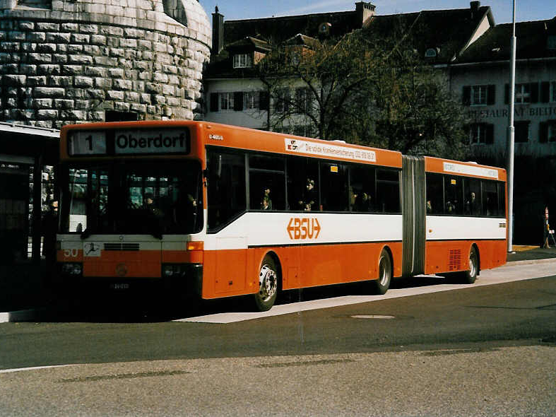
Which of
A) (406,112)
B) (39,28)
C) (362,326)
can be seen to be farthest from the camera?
(406,112)

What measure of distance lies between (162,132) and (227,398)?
7.97m

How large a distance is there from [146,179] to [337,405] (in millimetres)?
8368

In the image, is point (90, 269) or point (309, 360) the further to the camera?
point (90, 269)

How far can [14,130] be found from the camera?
18841 millimetres

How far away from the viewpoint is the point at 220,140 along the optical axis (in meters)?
15.4

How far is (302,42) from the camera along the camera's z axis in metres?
61.4

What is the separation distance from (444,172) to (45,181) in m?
17.7

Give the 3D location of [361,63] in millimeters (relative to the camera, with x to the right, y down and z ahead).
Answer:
(3478, -6028, 41944)

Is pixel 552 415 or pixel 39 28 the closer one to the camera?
pixel 552 415

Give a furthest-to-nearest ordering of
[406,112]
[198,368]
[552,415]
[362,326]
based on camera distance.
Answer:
[406,112] → [362,326] → [198,368] → [552,415]

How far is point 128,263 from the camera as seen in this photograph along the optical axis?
1506 cm

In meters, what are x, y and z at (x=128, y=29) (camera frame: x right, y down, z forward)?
(-5.85, -7.03, 39.38)

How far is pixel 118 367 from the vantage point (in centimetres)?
941

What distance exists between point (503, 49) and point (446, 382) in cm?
6372

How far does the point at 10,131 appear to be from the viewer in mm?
18653

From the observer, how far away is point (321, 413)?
7.07 metres

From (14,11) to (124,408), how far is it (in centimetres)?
3335

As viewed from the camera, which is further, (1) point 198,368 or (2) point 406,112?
(2) point 406,112

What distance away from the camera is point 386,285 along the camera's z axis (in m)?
21.3

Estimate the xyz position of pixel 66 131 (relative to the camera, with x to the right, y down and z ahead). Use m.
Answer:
(-3.33, -1.20, 15.75)

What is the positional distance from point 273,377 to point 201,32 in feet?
119

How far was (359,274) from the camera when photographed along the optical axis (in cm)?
2019
